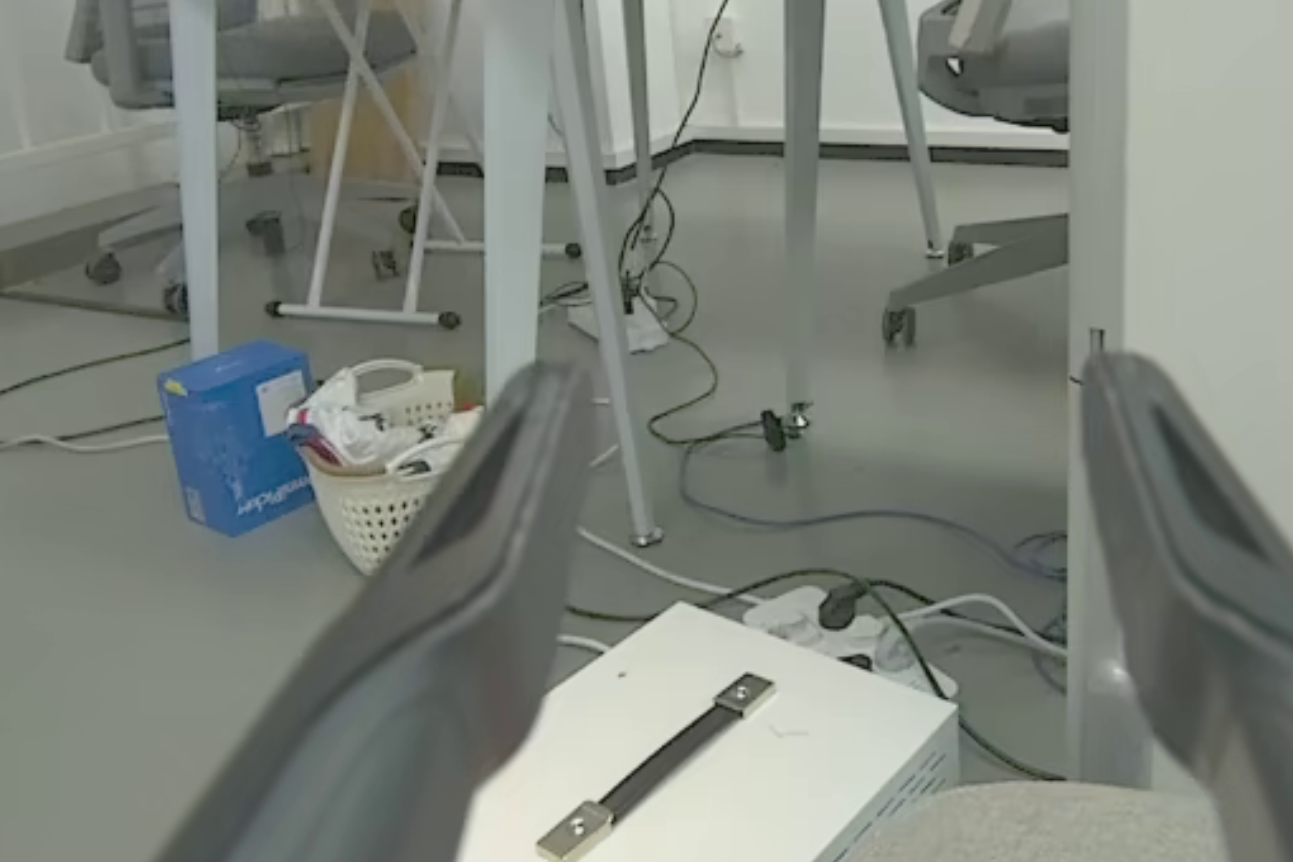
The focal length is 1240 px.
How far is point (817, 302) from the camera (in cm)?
216.6
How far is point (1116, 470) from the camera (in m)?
0.093
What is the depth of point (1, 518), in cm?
157.9
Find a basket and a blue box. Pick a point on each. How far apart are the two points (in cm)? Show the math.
Basket: pixel (366, 500), depth ≈ 129.6 cm
Blue box: pixel (231, 394), depth ≈ 143.4 cm
Offset in the image plane ≈ 22.8 cm
Depth offset = 143.4 - 129.6 = 13.8 cm
Straight-line distance = √(offset in the image plane² + depth offset²) = √(22.8² + 13.8²) = 26.7 cm
